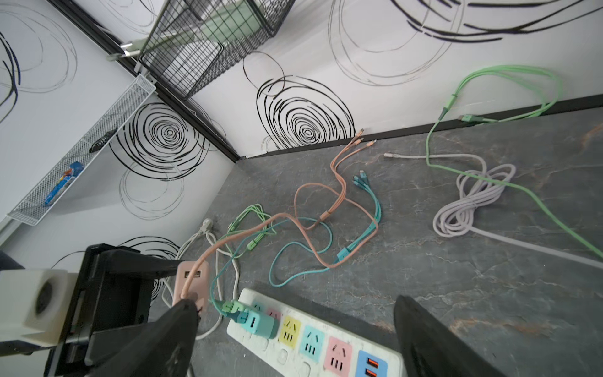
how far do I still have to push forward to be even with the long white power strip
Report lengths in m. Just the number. 0.102
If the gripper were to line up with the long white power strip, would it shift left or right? right
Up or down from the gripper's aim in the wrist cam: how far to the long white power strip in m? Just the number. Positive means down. 0.227
